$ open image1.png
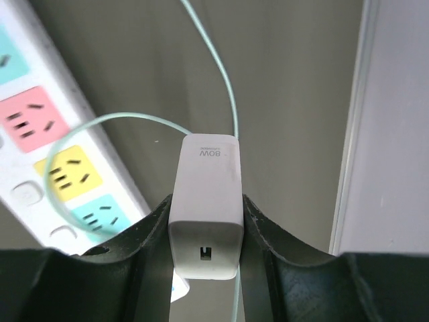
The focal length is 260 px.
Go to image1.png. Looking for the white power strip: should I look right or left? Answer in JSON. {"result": "left"}
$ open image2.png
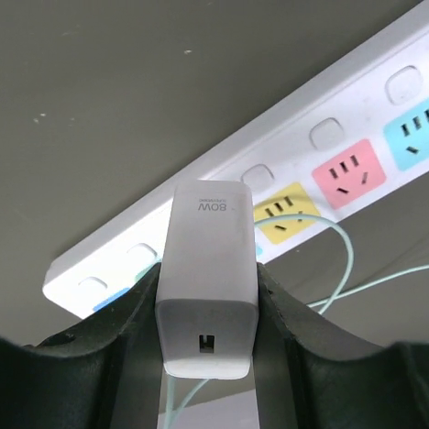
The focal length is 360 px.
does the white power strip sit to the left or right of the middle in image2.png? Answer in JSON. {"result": "right"}
